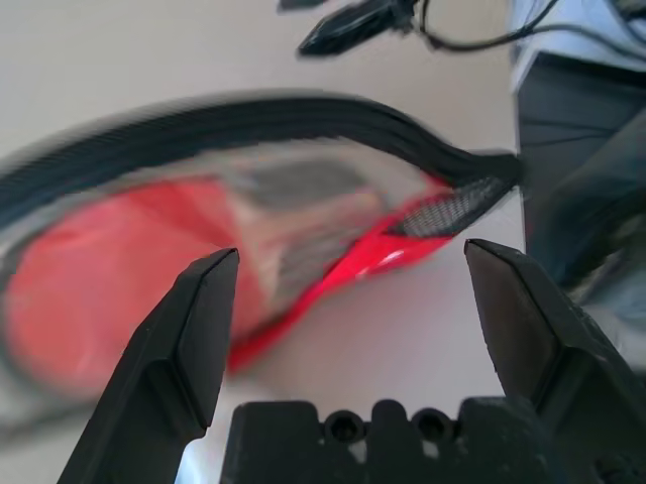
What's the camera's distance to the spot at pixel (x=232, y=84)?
It's 41.4 cm away.

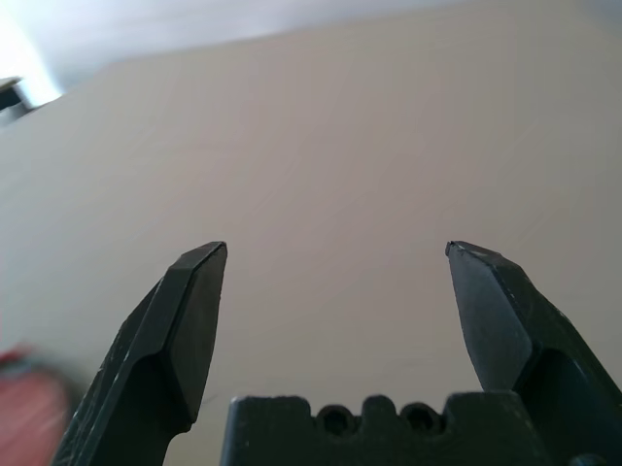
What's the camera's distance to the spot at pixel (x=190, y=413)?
It's 8.8 cm away.

